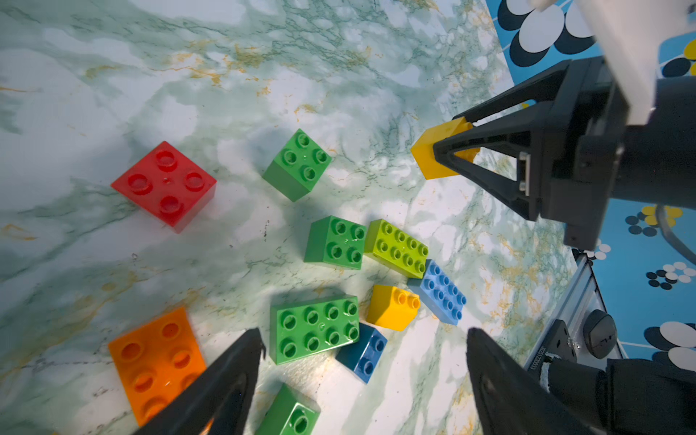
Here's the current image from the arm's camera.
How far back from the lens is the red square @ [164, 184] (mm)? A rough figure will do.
About 127mm.

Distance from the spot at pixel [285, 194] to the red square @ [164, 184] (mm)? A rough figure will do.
About 81mm.

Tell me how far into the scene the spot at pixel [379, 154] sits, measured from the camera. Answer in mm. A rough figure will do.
About 262mm.

